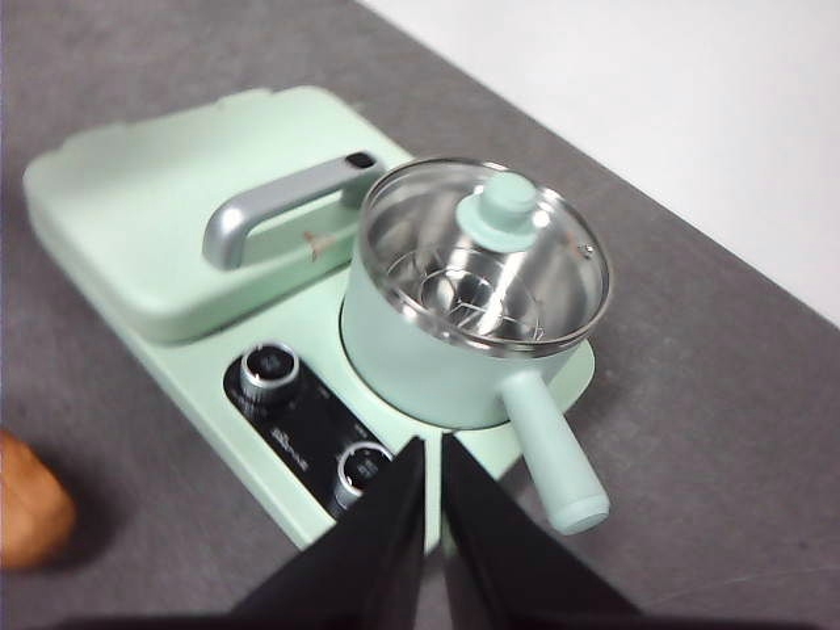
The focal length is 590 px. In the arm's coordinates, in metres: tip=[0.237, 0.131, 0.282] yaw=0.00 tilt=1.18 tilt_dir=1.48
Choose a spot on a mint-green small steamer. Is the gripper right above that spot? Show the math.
Mint-green small steamer: pixel (395, 347)
Where the gripper would land: below the image
Gap right in the image: about 0.010 m
Gap up in the image: about 0.157 m
Image right, in the arm's axes = (cos(yaw), sin(yaw)) = (cos(0.00), sin(0.00)) = (1.000, 0.000)
Image up, in the arm's axes = (-sin(yaw), cos(yaw)) = (0.000, 1.000)
Move = gap right * image right + gap up * image up = 0.010 * (1.000, 0.000) + 0.157 * (0.000, 1.000) = (0.010, 0.157) m
New position = tip + move = (0.237, 0.131) + (0.010, 0.157) = (0.247, 0.288) m
Distance to move = sqrt(0.010^2 + 0.157^2) = 0.157 m
Lined up (within 0.02 m)? 0.157 >= 0.02, so no
